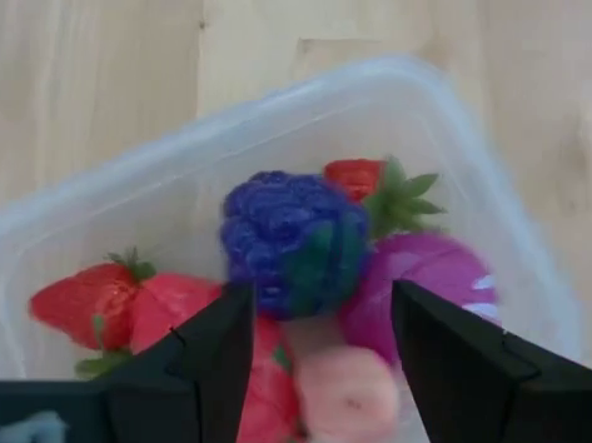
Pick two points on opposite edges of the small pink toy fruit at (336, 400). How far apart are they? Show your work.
Real size ≈ 3.0 cm
Opposite edges: (301, 409), (395, 387)
Size in the image = √((395 - 301)² + (409 - 387)²) = 97 px
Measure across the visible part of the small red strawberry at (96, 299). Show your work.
Real size ≈ 3.1 cm
Opposite edges: (82, 271), (120, 348)
Size in the image = √((120 - 82)² + (348 - 271)²) = 86 px
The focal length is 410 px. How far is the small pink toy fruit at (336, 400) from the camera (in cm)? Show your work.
Distance = focal length × real size / size in the image = 410 × 3.0 / 97 = 12.7 cm
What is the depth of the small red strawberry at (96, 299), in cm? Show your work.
Distance = focal length × real size / size in the image = 410 × 3.1 / 86 = 14.8 cm
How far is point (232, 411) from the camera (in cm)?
8.0
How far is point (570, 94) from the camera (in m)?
0.20
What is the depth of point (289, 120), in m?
0.19
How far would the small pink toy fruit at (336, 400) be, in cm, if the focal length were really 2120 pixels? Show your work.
Distance = focal length × real size / size in the image = 2120 × 3.0 / 97 = 65.6 cm
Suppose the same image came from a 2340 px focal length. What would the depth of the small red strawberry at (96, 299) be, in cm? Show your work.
Distance = focal length × real size / size in the image = 2340 × 3.1 / 86 = 84.3 cm
